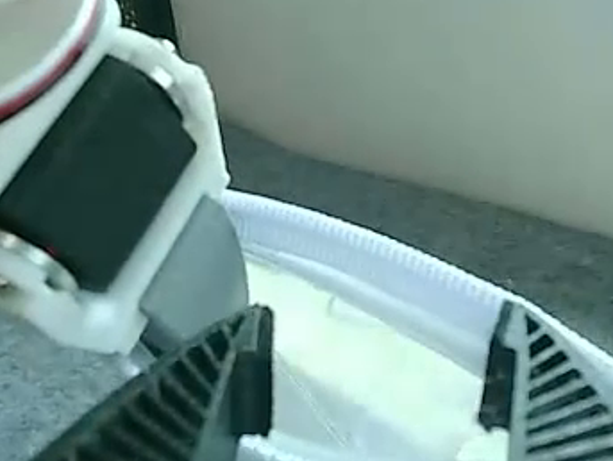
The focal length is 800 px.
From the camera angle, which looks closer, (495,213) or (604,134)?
(604,134)

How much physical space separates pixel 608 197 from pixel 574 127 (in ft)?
0.16

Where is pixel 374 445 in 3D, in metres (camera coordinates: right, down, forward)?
(0.030, 0.094, 0.358)

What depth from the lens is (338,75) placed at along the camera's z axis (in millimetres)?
598

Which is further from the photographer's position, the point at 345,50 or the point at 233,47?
the point at 233,47

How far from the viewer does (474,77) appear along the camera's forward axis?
51.6 cm

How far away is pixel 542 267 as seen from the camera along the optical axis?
46.1 centimetres

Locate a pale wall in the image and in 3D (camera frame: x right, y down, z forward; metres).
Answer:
(544,15), at (0.140, -0.127, 0.463)

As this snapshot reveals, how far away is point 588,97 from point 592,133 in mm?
22

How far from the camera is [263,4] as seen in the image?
62.2 cm

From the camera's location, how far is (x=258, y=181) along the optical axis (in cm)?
60.7

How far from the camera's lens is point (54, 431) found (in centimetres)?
39.3

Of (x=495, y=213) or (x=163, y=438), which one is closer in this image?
(x=163, y=438)

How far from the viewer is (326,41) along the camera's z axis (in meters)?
0.59

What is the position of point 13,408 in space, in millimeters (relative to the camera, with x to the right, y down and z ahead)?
(-145, 88, 412)

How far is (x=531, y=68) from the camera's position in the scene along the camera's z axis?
0.48 m

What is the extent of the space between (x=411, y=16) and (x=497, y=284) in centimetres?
19.3

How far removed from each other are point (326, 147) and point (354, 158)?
0.03 m
